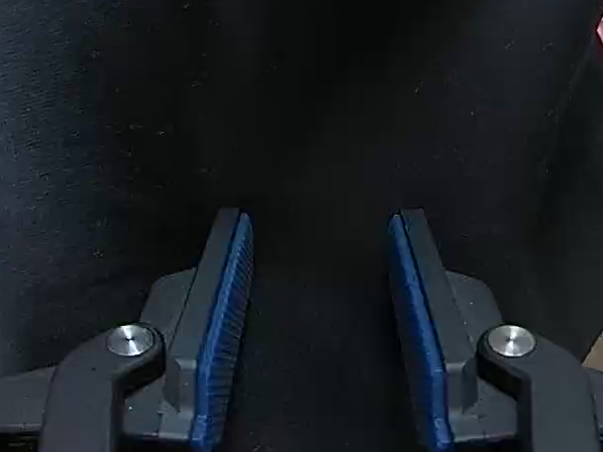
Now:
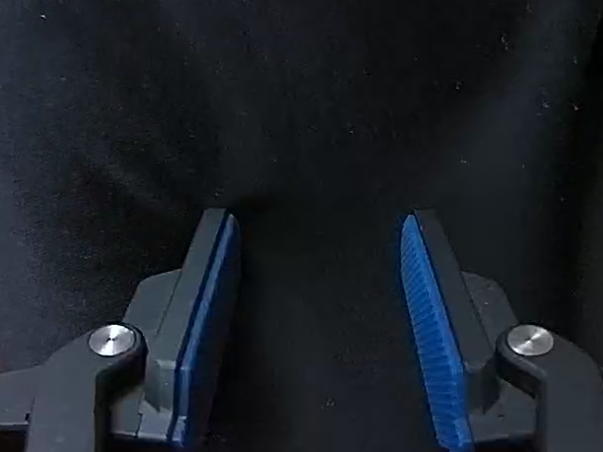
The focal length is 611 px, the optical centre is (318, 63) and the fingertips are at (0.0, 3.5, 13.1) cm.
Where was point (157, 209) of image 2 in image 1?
[140, 78]
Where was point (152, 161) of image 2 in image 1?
[149, 30]
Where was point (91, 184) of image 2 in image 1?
[71, 40]
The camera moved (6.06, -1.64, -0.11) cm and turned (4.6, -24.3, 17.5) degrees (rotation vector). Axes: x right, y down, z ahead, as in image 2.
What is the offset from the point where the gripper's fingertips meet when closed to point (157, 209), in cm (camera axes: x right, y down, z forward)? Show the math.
Match in image 1: (140, 78)
Lens distortion: small
With the camera's turn undone = (140, 78) rotated by (-4.6, 24.3, -17.5) degrees = (420, 139)
Disparity in x = 420 − 157 = 263 px
Pixels from centre = 420 − 318 = 102 px
Depth = (focal length × move right − pixels from centre × move ahead) ÷ disparity = (611 × 6.06 − 102 × (-0.11)) ÷ 263 = (3702.66 − (-11.22)) ÷ 263 = 3713.88 ÷ 263 = 14.1 cm
Right of the camera ≈ -3.9 cm
Down from the camera ≈ 3.5 cm
From the fingertips = (right, down, depth) − fingertips = (-3.9, 3.5, 14.1) − (0.0, 3.5, 13.1) = (-3.9, 0.0, 1.0) cm
Between the fingers? maybe
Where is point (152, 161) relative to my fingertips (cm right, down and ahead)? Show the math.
Match in image 1: (149, 30)
Lens distortion: small
With the camera's turn undone = (149, 30) rotated by (-4.6, 24.3, -17.5) degrees = (415, 91)
Disparity in x = 415 − 152 = 263 px
Pixels from centre = 415 − 318 = 97 px
Depth = (focal length × move right − pixels from centre × move ahead) ÷ disparity = (611 × 6.06 − 97 × (-0.11)) ÷ 263 = (3702.66 − (-10.67)) ÷ 263 = 3713.33 ÷ 263 = 14.1 cm
Right of the camera ≈ -4.0 cm
Down from the camera ≈ 2.3 cm
From the fingertips = (right, down, depth) − fingertips = (-4.0, 2.3, 14.1) − (0.0, 3.5, 13.1) = (-4.0, -1.2, 1.0) cm
Between the fingers? maybe
